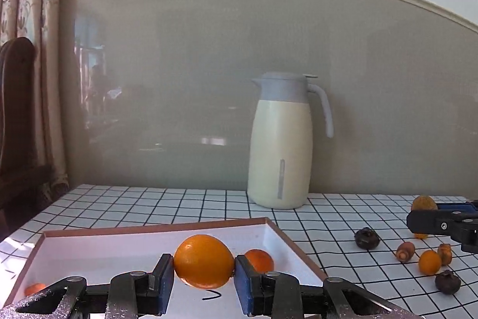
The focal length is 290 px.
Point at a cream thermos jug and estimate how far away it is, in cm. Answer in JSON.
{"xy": [282, 131], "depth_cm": 51.9}
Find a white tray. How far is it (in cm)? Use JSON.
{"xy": [97, 255], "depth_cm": 37.4}
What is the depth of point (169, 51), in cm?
61.7
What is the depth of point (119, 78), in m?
0.645
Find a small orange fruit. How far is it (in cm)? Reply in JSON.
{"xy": [203, 262], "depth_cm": 13.6}
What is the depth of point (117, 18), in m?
0.595
